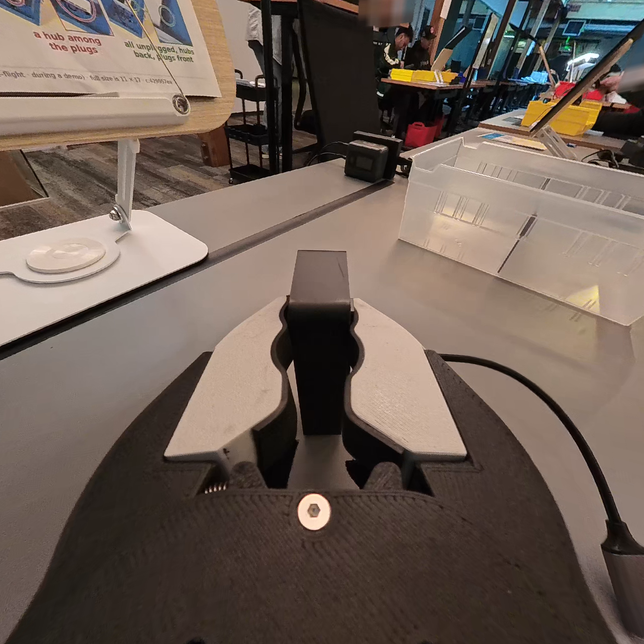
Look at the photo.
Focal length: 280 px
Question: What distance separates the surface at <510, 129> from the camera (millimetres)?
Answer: 1421 mm

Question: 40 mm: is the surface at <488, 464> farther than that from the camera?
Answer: Yes

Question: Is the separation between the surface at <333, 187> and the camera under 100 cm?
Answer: Yes

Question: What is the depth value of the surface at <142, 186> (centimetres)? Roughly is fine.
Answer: 223 cm

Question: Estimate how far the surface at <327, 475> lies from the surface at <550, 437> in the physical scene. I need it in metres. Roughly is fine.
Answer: 0.16 m

